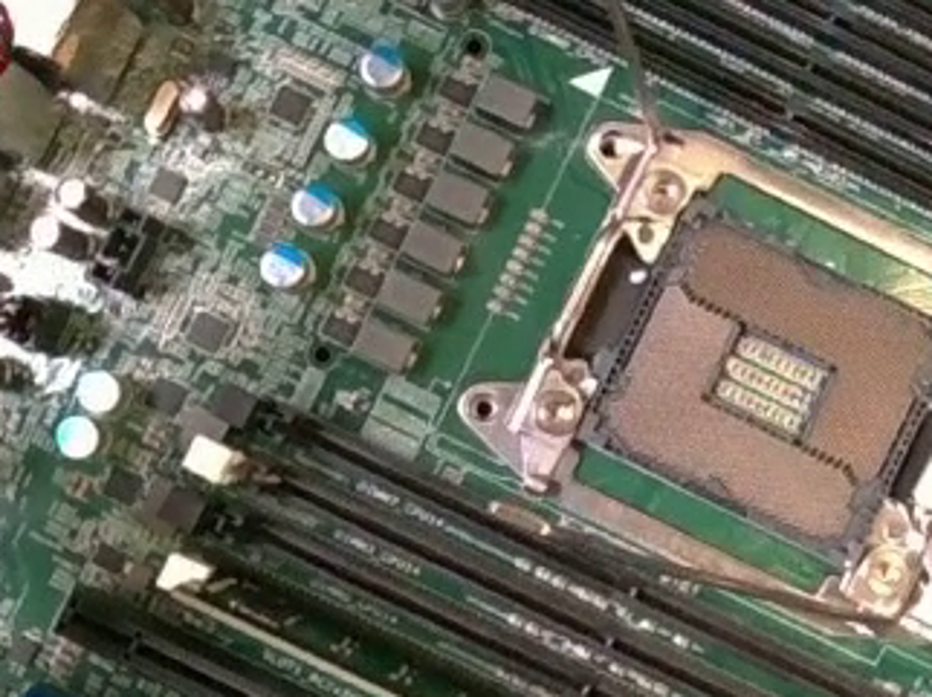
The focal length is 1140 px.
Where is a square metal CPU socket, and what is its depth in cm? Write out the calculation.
Position in the image: (771, 380)
Endpoints: (632, 319), (907, 449)
Size in pixels = sqrt((907 - 632)^2 + (449 - 319)^2) = 304 px
Actual size: about 5.9 cm
Depth = focal length * actual size / size in pixels = 1140 * 5.9 / 304 = 22.1 cm
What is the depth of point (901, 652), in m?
0.221
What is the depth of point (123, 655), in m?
0.207
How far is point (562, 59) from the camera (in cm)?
22.1
